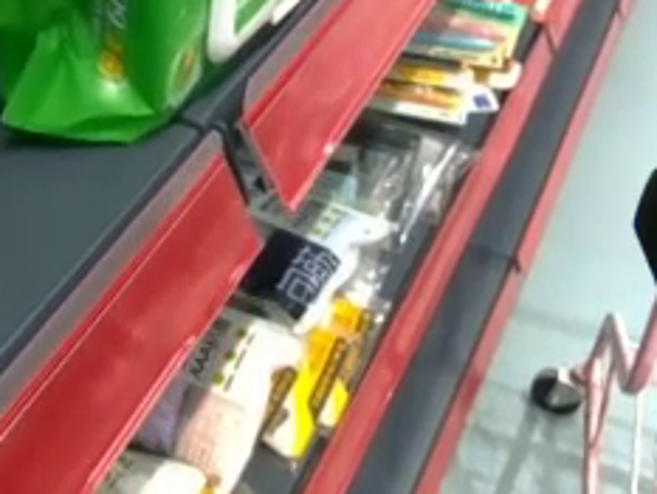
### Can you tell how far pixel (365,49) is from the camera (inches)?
about 15.5 in

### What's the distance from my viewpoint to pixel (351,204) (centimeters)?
about 84.1 cm

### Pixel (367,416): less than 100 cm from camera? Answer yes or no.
yes

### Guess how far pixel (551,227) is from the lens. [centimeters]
about 161.7 cm

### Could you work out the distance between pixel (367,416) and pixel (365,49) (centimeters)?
about 43.3 cm

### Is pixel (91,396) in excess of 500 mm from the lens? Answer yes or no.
no

